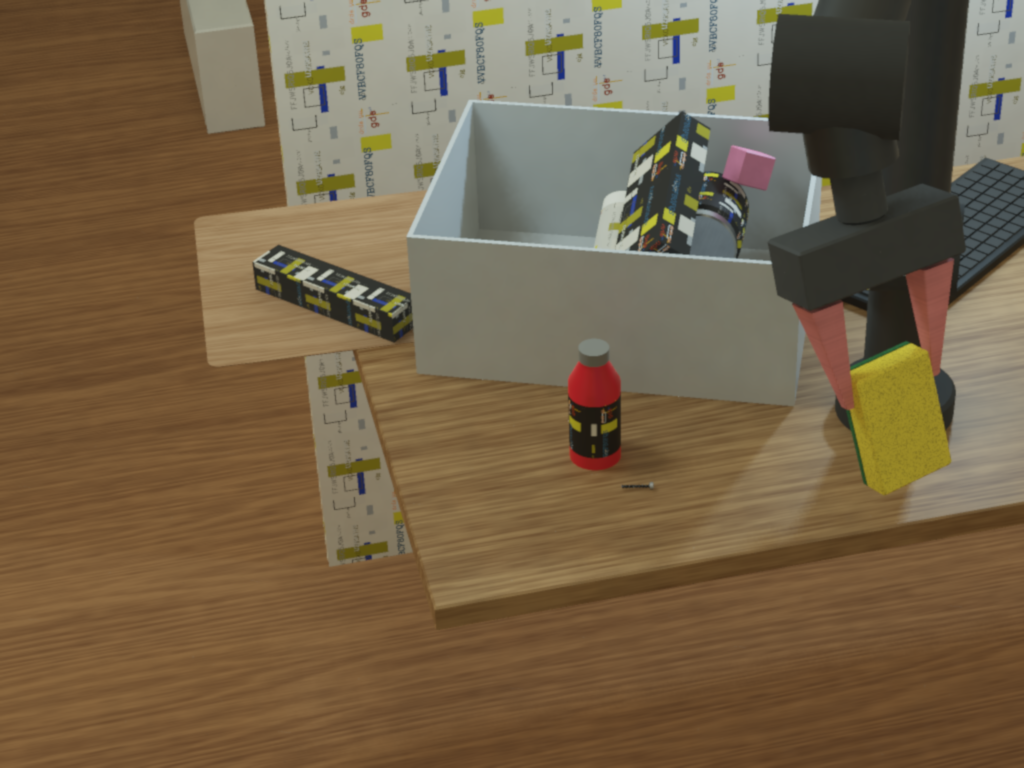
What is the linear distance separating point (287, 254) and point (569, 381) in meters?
0.464

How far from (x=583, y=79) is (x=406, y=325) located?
629 millimetres

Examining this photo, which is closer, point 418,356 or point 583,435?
point 583,435

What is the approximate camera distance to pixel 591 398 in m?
2.019

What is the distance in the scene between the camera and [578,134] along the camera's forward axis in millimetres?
2348

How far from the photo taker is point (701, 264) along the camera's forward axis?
2.067 meters

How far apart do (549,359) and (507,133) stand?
1.073 ft

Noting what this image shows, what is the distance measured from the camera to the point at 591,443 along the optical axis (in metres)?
2.051

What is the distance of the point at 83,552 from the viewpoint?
3.175 meters

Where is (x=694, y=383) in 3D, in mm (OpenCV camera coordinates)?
(189, -1, 2152)

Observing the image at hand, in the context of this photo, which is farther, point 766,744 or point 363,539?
point 363,539

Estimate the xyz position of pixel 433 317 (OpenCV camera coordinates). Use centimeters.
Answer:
(-8.2, -6.9, 216.9)

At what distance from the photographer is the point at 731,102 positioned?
282.9 centimetres

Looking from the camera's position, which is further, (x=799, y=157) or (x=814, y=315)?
(x=799, y=157)

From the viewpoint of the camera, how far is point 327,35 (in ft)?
8.657

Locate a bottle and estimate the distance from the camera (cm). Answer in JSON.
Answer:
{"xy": [594, 408], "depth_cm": 202.6}

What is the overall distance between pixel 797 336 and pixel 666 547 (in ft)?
0.907

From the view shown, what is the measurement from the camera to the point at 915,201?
1645mm
